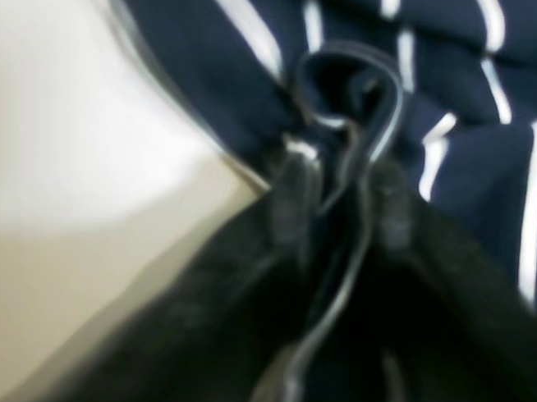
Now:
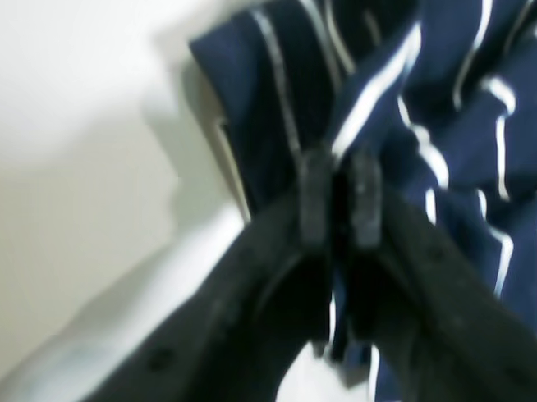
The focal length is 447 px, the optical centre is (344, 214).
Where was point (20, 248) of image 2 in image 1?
out of view
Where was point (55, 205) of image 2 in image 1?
out of view
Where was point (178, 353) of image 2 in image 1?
on the gripper
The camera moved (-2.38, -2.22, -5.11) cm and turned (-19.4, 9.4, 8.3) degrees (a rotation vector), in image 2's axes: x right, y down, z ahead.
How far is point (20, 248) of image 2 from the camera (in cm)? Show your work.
In image 1: out of view, so can't triangulate
Depth by eye ~ 12.5 cm
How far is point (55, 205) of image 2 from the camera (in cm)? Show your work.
In image 1: out of view, so can't triangulate
Depth by eye ~ 12.6 cm
